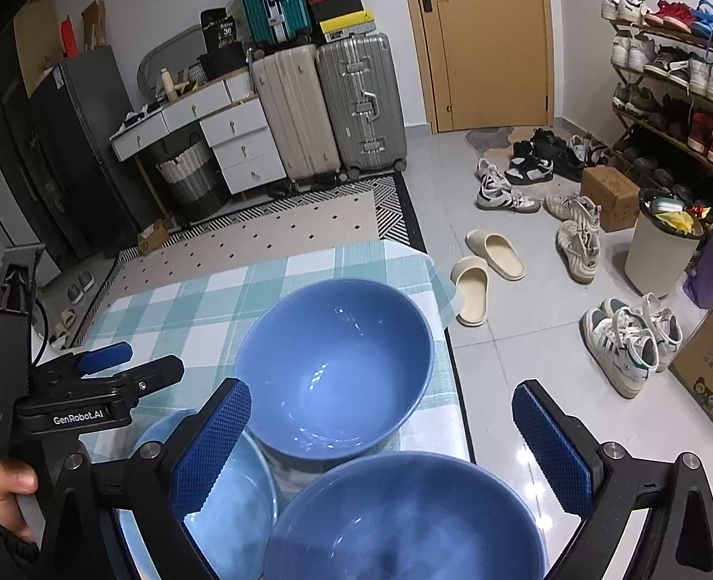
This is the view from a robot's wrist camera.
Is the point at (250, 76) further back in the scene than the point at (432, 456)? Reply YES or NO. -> YES
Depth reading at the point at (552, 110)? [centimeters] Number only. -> 195
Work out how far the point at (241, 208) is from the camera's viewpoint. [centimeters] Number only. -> 188
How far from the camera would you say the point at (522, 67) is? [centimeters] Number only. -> 172
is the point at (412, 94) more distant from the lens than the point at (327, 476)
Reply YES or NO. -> YES
